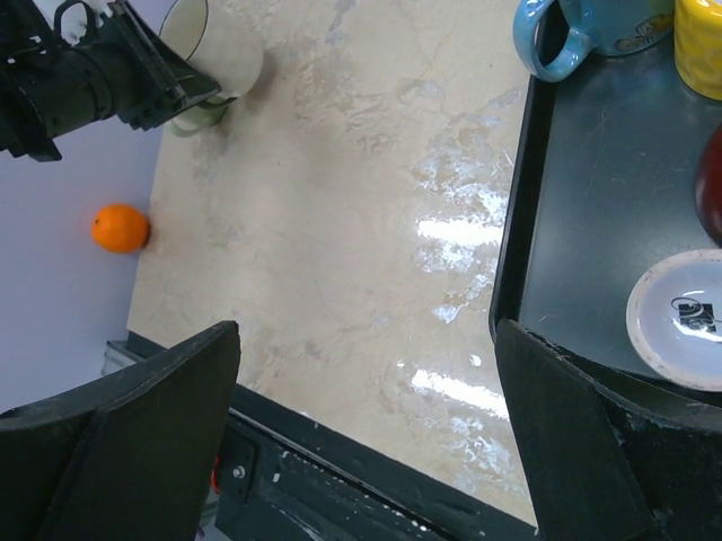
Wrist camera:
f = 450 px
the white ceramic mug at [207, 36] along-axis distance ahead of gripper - 40.2 cm
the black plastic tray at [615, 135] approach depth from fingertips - 20.3 cm
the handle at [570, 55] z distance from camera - 32.2 cm
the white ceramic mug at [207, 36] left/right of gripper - left
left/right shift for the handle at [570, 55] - right: 14.8 cm
